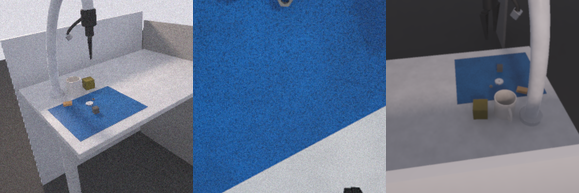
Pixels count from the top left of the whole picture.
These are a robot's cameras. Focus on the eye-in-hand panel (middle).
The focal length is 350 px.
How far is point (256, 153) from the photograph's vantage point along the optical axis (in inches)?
16.43

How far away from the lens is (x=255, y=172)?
0.432 metres

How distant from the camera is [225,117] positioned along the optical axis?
1.287ft

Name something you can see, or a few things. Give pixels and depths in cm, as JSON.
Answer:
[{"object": "nut", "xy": [287, 2], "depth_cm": 33.1}]

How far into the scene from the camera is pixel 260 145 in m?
0.412

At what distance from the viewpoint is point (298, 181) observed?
0.444m

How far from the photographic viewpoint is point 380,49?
0.361 metres

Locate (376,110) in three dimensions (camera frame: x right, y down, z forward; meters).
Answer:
(0.096, 0.016, 0.395)

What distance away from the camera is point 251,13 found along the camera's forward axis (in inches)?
13.35

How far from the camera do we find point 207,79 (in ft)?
1.213
